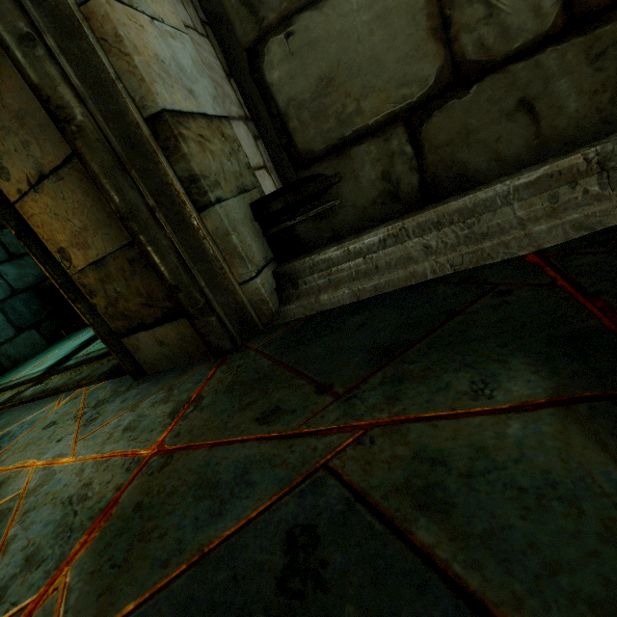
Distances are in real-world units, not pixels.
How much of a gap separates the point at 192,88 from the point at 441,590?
161 centimetres

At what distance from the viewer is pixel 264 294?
1.30 metres

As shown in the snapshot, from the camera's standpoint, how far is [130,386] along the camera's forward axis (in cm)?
143

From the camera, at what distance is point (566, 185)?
3.09ft

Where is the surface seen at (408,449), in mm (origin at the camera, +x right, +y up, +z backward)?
(172, -243, -531)

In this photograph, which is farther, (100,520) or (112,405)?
(112,405)

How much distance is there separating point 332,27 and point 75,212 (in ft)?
3.57

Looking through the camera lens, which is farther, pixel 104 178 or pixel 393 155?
pixel 393 155

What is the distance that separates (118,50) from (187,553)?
137 cm

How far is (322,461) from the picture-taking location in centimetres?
59

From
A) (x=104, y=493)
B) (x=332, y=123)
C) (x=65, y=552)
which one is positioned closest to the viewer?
(x=65, y=552)

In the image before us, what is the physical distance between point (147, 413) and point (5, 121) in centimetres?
107

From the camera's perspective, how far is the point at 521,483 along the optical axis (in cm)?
42

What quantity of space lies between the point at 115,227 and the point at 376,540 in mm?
1208

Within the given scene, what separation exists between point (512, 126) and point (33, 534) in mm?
1819

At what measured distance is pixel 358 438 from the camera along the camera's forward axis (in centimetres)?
60

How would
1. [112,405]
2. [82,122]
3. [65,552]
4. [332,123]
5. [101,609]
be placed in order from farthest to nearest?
1. [112,405]
2. [332,123]
3. [82,122]
4. [65,552]
5. [101,609]

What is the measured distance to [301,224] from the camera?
1352 mm

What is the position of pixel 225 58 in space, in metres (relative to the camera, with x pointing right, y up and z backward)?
(-0.80, 2.39, -2.94)

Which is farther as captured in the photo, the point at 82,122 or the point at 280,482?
the point at 82,122

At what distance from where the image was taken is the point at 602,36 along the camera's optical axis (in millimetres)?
875

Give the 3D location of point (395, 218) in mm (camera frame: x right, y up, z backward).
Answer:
(350, 362, -1239)

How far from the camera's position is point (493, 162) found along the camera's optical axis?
108cm
